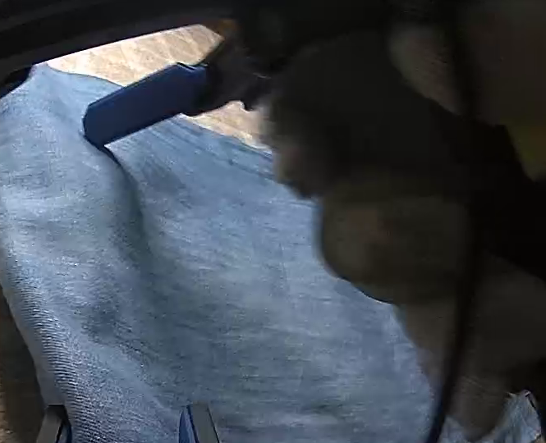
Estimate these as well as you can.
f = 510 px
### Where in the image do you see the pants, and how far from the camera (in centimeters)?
x=190, y=277, 19.9 cm

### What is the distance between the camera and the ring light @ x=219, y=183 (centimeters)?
Not in the image.

